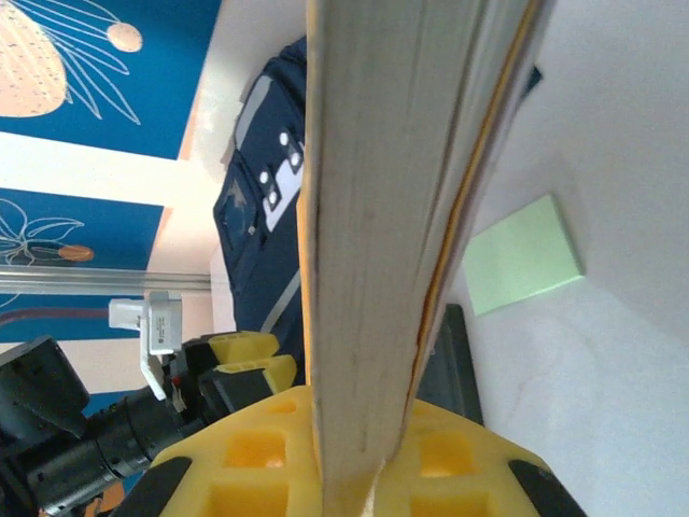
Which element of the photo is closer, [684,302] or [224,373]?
[684,302]

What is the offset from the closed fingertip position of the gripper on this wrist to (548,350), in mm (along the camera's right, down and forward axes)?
(116, 19, 146)

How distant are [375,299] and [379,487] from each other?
30 mm

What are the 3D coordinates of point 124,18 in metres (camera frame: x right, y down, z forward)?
(-0.236, -0.259, 0.452)

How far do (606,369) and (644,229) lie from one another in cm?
7.2

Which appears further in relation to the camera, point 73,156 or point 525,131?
point 73,156

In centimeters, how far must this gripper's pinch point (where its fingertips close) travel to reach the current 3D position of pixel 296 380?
27.2

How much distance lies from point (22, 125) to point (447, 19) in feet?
2.20

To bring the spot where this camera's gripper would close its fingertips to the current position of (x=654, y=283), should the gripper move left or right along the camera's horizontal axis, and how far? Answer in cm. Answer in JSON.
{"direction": "right", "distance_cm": 14.4}

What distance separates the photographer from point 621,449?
203 millimetres

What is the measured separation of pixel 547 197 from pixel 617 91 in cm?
6.3

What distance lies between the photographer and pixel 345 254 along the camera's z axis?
2.11 inches

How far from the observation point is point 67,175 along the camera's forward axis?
2.077 feet

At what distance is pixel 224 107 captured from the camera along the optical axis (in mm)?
580

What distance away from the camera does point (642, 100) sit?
206mm

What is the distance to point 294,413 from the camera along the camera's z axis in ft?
0.26

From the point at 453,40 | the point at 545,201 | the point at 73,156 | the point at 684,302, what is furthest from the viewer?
the point at 73,156

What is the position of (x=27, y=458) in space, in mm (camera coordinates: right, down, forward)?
(-221, 140, 295)

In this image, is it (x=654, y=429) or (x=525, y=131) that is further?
(x=525, y=131)

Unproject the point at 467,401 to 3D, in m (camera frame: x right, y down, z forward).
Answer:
(0.082, 0.093, 0.274)

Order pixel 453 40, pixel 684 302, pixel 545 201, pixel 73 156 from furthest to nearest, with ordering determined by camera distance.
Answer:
pixel 73 156, pixel 545 201, pixel 684 302, pixel 453 40

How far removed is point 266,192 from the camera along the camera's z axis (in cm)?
49.7

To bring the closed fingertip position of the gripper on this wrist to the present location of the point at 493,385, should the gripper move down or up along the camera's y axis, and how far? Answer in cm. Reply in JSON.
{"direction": "down", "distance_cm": 4.8}

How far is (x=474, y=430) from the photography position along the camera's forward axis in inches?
2.84

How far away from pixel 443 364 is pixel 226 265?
15.46 inches

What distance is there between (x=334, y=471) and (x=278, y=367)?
10.83 inches

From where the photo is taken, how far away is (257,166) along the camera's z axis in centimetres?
51.6
